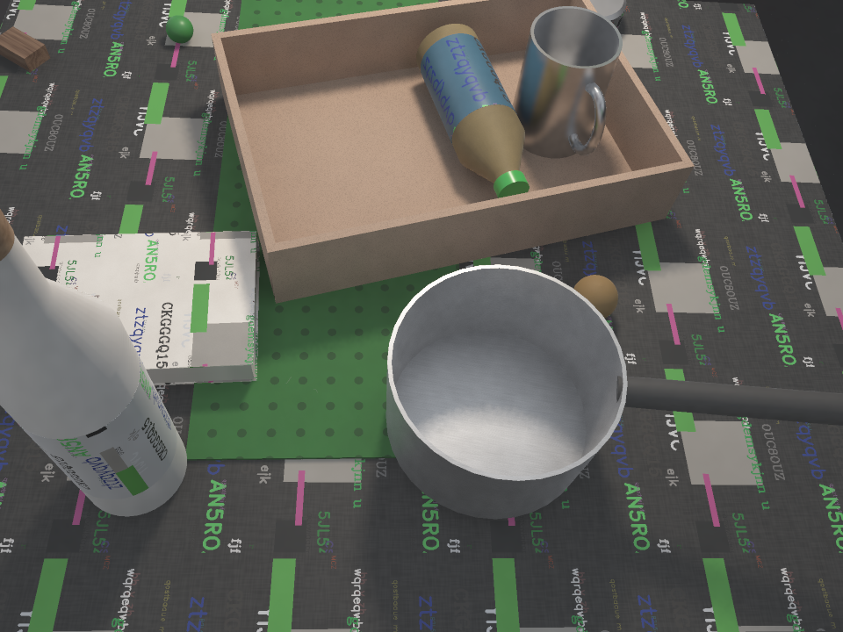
Compare the depth of the block at <23, 49> and the book at <169, 296>. Which is farther?
=> I think the block.
Compare the depth of the spot at pixel <344, 223> and the spot at pixel <387, 420>. Which is farther?
=> I think the spot at pixel <344, 223>.
Compare the depth of the spot at pixel <42, 628> and the bottle at <473, 107>. Which is farther?
=> I think the bottle at <473, 107>.
